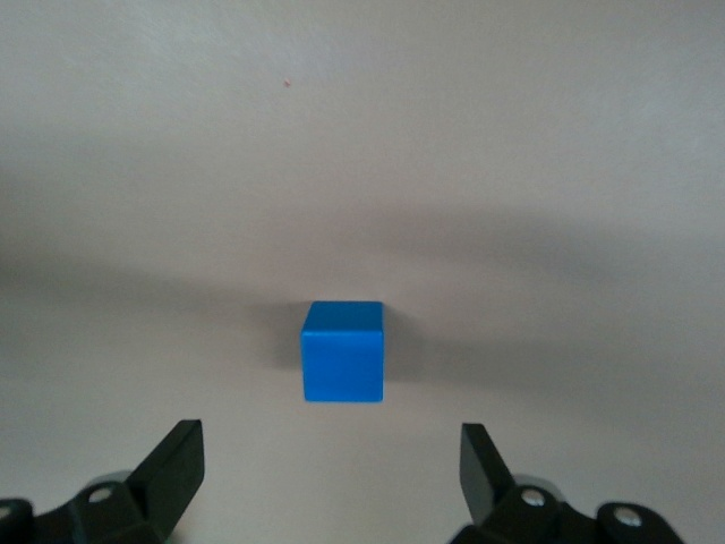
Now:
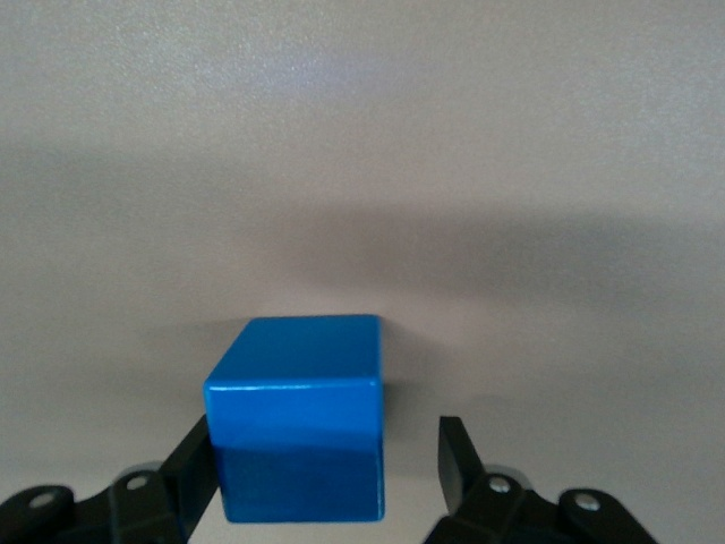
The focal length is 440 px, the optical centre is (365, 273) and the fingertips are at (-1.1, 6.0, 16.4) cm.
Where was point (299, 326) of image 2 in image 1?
[340, 306]
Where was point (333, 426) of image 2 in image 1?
[361, 354]
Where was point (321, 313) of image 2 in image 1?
[351, 299]
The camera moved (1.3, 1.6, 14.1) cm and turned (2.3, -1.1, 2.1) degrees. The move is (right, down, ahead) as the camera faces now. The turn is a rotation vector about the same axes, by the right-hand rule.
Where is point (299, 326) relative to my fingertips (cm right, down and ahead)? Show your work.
Same point in image 1: (340, 306)
Lens distortion: small
Without the rotation = (340, 306) rotated by (-2.3, 1.1, -2.1) degrees = (350, 325)
Shift in x = 350 - 299 = 51 px
Pixels from centre = 350 - 365 = -15 px
Depth = (focal length × move right - pixels from centre × move ahead) / shift = (440 × 1.3 - (-15) × 14.1) / 51 = (572 - (-211.5)) / 51 = 783.5 / 51 = 15.4 cm
Right of the camera = (x - centre x) × depth / focal length = (299 - 365) × 15.4 / 440 = -2.3 cm
Down from the camera = (y - centre y) × depth / focal length = (326 - 273) × 15.4 / 440 = 1.9 cm
Offset = (right, down, depth) - fingertips = (-2.3, 1.9, 15.4) - (-1.1, 6.0, 16.4) = (-1.2, -4.1, -1.0) cm
Between the fingers? no
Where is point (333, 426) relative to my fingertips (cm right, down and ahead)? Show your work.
Same point in image 1: (361, 354)
Lens distortion: small
Without the rotation = (361, 354) rotated by (-2.3, 1.1, -2.1) degrees = (373, 372)
Shift in y = 372 - 426 = -54 px
Pixels from centre = 372 - 273 = 99 px
Depth = (focal length × move down - pixels from centre × move ahead) / shift = (440 × 1.6 - 99 × 14.1) / (-54) = (704 - 1395.9) / (-54) = -691.9 / (-54) = 12.8 cm
Right of the camera = (x - centre x) × depth / focal length = (333 - 365) × 12.8 / 440 = -0.9 cm
Down from the camera = (y - centre y) × depth / focal length = (426 - 273) × 12.8 / 440 = 4.5 cm
Offset = (right, down, depth) - fingertips = (-0.9, 4.5, 12.8) - (-1.1, 6.0, 16.4) = (0.2, -1.5, -3.6) cm
Between the fingers? no
